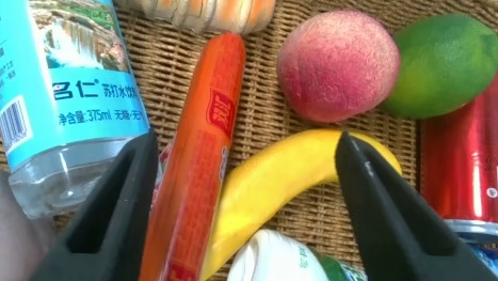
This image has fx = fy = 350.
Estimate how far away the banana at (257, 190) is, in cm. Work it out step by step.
Physical span ~ 3.2 cm
Opposite edges: (239, 166), (274, 213)
Span in pixels = sqrt((274 - 239)**2 + (213 - 166)**2) = 59 px
Distance from the camera = focal length * physical span / span in pixels = 350 * 3.2 / 59 = 19.0 cm
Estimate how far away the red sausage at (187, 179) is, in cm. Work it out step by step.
Physical span ~ 2.8 cm
Opposite edges: (163, 174), (220, 187)
Span in pixels = sqrt((220 - 163)**2 + (187 - 174)**2) = 58 px
Distance from the camera = focal length * physical span / span in pixels = 350 * 2.8 / 58 = 16.9 cm
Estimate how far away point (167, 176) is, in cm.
16.1
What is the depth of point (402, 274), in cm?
8.4
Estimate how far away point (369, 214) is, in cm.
10.3
